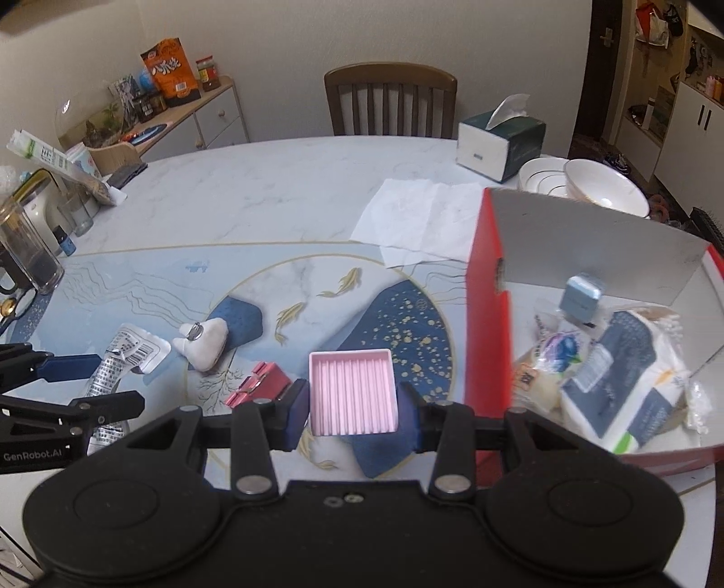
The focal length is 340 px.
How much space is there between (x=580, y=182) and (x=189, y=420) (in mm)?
432

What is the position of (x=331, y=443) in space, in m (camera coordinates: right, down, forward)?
(-0.018, 0.102, 0.242)

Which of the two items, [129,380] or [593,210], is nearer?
[593,210]

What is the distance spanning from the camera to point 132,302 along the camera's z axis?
0.356 metres

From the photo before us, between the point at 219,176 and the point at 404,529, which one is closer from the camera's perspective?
the point at 404,529

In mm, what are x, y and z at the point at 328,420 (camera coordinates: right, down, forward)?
(-12, 49, 142)

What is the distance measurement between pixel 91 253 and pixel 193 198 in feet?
0.691

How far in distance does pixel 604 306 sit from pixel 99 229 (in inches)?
30.96

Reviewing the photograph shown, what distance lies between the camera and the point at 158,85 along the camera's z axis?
830 mm

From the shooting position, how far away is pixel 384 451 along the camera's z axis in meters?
0.235

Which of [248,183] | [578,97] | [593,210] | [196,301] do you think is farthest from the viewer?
[578,97]

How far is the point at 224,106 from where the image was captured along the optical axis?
0.973 meters

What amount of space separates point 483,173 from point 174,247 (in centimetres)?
45.6

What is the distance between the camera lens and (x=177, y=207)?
478mm

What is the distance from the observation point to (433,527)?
4.6 centimetres

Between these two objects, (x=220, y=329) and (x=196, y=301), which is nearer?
(x=220, y=329)

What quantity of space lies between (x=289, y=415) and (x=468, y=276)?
0.253m

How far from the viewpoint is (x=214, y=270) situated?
1.222ft

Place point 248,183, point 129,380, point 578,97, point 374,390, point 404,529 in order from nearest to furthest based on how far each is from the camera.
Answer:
point 404,529 < point 374,390 < point 129,380 < point 248,183 < point 578,97

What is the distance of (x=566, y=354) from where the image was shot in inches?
8.43

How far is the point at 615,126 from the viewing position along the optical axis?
188.1cm

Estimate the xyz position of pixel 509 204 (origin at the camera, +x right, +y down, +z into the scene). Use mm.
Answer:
(130, -88, 253)

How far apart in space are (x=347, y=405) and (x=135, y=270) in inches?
15.75
